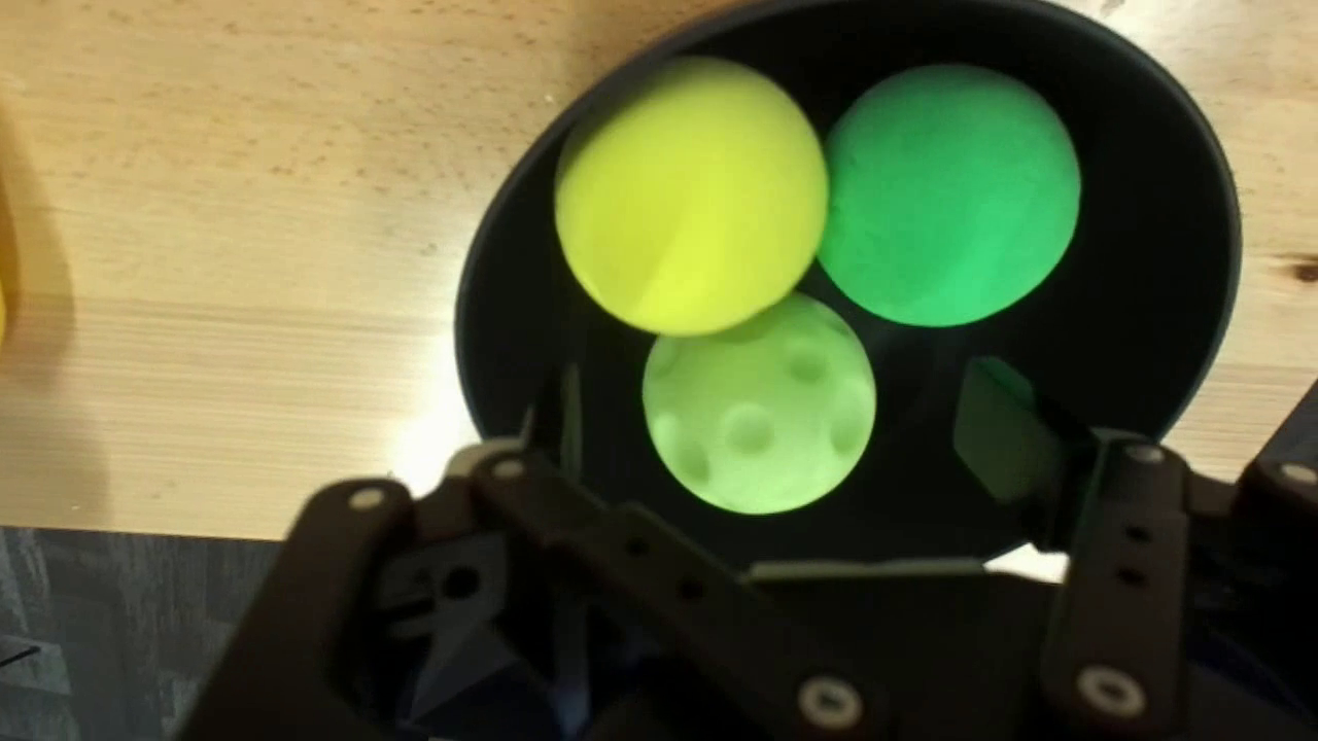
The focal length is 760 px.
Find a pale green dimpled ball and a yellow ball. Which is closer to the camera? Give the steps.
Pale green dimpled ball: at (757, 392), depth ≈ 20.3 cm
Yellow ball: at (693, 173), depth ≈ 17.2 cm
Comparison: 17.2 < 20.3
Answer: yellow ball
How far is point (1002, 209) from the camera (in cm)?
17.9
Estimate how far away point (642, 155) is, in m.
0.17
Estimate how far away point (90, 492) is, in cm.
31.1
